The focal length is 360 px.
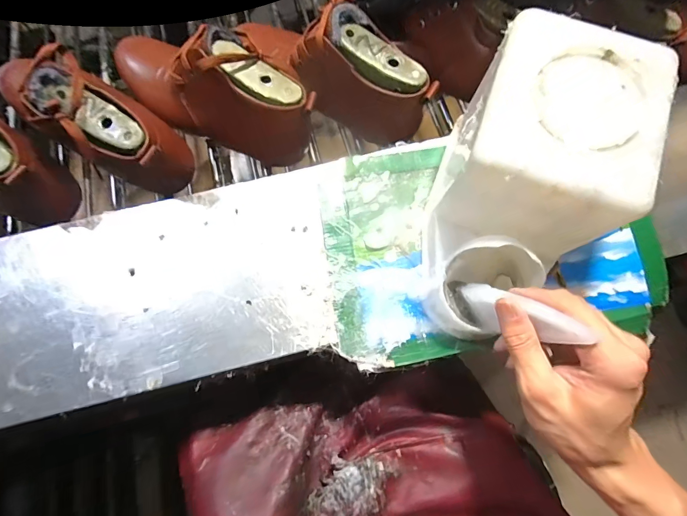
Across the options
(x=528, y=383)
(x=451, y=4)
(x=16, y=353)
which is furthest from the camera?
(x=451, y=4)

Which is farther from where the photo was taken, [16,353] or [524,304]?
[16,353]

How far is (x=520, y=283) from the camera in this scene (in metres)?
0.349

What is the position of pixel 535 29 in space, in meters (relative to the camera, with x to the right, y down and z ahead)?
(0.149, -0.177, 0.281)

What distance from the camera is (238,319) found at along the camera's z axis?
0.393 metres

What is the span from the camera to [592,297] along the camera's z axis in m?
0.392

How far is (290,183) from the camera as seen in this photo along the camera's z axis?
1.397 ft

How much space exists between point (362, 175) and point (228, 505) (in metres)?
0.396

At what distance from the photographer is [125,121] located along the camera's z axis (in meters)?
0.385

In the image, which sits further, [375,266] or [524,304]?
[375,266]

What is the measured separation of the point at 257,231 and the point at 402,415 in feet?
0.953

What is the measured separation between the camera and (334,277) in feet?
1.277

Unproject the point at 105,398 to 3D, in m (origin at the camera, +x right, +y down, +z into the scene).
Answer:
(-0.243, 0.143, 0.373)

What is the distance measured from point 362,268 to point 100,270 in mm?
292

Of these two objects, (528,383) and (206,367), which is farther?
(206,367)

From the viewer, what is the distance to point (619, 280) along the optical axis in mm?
396

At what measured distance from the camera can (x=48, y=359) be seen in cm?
37.7

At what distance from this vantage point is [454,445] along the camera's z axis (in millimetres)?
425

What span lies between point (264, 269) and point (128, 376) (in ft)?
0.575

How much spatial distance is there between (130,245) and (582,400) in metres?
0.452

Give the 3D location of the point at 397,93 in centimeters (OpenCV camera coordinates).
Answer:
(6.0, -18.4, 40.6)

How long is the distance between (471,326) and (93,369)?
0.381 meters

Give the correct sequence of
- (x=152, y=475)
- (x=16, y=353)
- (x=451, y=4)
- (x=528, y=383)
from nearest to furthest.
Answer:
(x=528, y=383)
(x=16, y=353)
(x=451, y=4)
(x=152, y=475)
